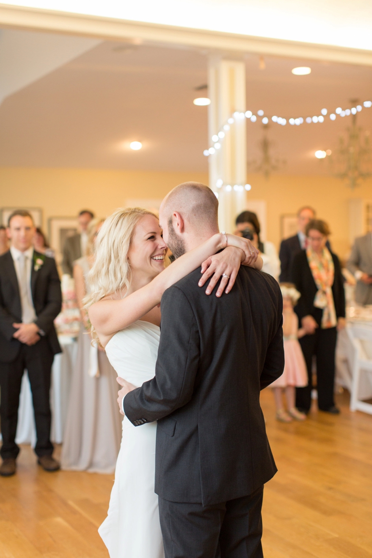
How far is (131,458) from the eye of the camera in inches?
65.7

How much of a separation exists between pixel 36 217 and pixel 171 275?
8834 mm

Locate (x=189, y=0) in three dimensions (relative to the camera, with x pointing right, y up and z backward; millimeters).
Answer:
(27, 1876, -3869)

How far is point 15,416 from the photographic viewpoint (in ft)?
13.0

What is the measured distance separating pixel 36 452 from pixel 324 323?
2.67 meters

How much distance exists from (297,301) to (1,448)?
2761 mm

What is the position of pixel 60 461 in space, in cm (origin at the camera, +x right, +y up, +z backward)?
(-90, -130, -410)

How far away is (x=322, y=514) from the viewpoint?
311 cm

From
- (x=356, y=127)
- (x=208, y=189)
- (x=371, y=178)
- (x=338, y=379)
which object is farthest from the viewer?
(x=371, y=178)

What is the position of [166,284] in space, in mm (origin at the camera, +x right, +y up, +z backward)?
(-53, -14, -1528)

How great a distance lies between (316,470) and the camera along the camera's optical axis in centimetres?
377

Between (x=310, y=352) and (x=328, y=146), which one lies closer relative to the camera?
(x=310, y=352)

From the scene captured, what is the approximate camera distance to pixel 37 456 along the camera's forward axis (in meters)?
4.04

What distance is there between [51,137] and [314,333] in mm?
4756

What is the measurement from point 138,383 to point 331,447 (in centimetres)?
300

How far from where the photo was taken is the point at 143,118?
281 inches

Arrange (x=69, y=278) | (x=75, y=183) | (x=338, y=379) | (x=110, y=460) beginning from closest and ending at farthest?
(x=110, y=460)
(x=69, y=278)
(x=338, y=379)
(x=75, y=183)

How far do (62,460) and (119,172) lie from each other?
7331 millimetres

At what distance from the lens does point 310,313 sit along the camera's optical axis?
5.17 metres

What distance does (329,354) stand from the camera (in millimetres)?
5246

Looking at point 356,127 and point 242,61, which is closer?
point 242,61

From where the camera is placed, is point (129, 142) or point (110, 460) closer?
point (110, 460)

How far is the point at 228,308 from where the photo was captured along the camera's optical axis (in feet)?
4.59
